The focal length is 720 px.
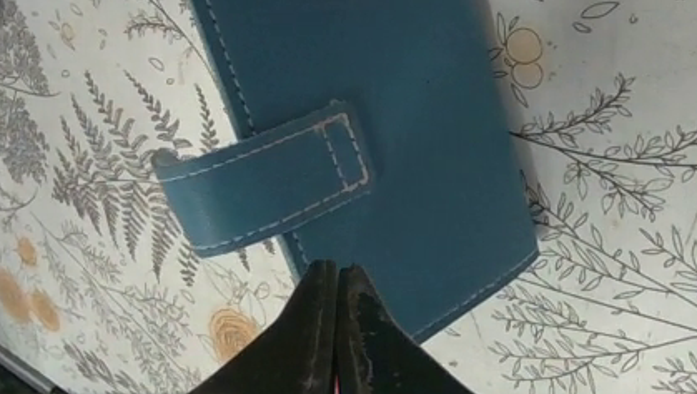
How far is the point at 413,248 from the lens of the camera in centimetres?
18.0

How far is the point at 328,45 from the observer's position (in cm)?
16.4

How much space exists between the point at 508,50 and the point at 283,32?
0.068 meters

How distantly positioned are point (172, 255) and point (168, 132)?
0.062 metres

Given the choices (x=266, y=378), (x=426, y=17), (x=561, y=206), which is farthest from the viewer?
(x=561, y=206)

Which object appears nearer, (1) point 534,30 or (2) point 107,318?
(1) point 534,30

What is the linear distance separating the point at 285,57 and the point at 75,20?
18.7 centimetres

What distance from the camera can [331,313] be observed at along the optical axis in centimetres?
11.3

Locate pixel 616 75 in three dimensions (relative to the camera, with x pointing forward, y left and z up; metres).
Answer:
(0.180, -0.067, 0.030)

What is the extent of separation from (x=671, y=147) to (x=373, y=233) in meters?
0.077

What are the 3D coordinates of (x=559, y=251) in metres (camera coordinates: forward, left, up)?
(0.207, -0.061, -0.016)

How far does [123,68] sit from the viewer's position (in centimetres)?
29.9

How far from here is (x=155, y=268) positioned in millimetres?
339

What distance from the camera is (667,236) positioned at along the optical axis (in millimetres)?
187

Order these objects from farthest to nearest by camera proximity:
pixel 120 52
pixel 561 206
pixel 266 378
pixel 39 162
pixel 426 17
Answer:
pixel 39 162 → pixel 120 52 → pixel 561 206 → pixel 426 17 → pixel 266 378

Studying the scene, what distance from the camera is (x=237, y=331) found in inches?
12.55

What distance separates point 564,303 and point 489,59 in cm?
7.5

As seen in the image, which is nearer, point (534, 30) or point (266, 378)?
point (266, 378)

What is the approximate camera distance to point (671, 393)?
0.203 meters

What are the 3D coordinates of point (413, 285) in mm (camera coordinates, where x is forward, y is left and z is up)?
(181, -16, -22)

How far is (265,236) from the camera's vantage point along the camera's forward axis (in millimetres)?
157

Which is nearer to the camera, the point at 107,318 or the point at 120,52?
the point at 120,52

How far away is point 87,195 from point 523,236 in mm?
233
